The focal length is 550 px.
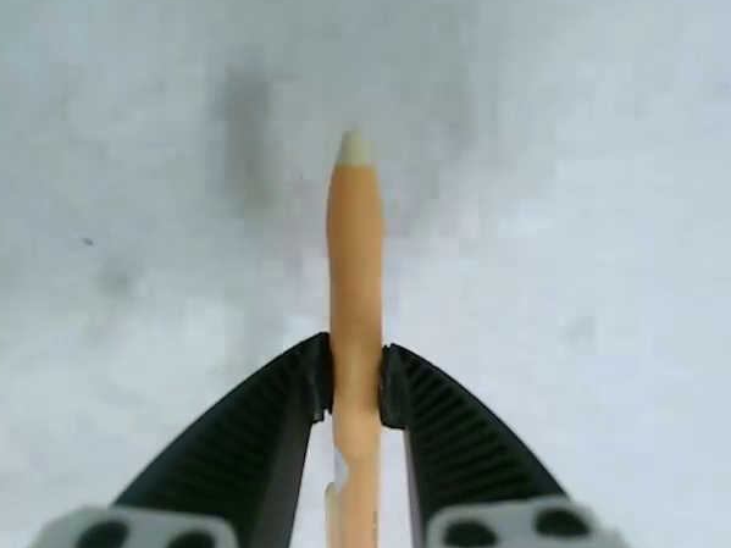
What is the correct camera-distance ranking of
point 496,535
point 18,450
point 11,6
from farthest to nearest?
point 18,450 > point 11,6 > point 496,535

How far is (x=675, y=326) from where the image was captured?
0.551ft

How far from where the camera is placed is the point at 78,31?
121 mm

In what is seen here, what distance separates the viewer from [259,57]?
0.128 m

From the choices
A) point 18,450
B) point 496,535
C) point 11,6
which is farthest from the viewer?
point 18,450

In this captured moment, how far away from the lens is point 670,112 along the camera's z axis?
14.3 cm

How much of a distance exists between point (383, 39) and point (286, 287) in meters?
0.067

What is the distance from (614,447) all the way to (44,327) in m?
0.176

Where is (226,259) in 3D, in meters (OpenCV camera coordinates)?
(-0.036, -0.004, 0.145)

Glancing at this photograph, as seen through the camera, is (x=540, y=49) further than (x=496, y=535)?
Yes

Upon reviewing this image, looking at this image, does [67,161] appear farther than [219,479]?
Yes

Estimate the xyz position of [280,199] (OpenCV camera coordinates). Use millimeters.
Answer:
(-22, -19, 141)

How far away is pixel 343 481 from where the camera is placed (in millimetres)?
135

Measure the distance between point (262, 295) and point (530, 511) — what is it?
92 millimetres

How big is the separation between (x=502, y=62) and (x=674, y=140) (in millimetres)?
52

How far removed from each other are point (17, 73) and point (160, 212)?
0.042m

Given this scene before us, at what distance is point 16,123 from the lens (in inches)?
4.99

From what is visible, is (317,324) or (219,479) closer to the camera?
(219,479)

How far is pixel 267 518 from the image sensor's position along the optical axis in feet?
0.290

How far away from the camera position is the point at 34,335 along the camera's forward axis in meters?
0.145

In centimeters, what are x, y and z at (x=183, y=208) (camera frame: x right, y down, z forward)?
(-4.5, -1.6, 13.8)

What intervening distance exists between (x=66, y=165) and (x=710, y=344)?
0.190 m

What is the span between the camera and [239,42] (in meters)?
0.127
